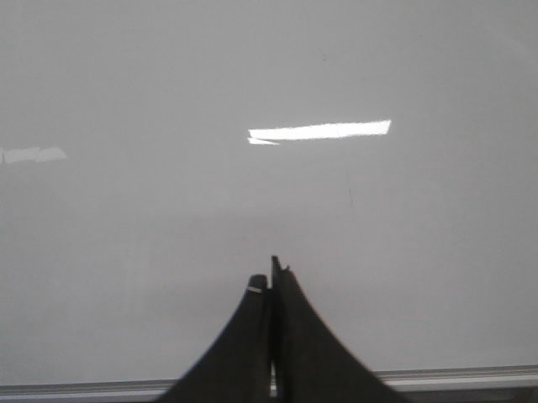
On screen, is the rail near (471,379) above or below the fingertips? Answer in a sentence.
In the frame, the rail near (471,379) is below the fingertips.
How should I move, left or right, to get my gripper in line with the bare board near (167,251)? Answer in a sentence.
To bring the tool in line with the bare board near (167,251), nudge it left.
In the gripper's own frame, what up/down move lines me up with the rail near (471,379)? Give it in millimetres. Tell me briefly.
Shift 218 millimetres down.
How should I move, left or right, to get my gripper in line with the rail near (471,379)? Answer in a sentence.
To bring the tool in line with the rail near (471,379), nudge it right.
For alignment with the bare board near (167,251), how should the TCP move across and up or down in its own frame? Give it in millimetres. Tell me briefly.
Shift 91 millimetres to the left and 106 millimetres down.
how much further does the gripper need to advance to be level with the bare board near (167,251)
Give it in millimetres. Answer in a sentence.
The remaining forward travel before the fingers are even with the bare board near (167,251) is 224 millimetres.
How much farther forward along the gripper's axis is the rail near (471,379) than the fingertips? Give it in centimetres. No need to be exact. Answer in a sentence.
Counting only the direction the gripper points, the rail near (471,379) is ahead of the jaw tips by 20 centimetres.
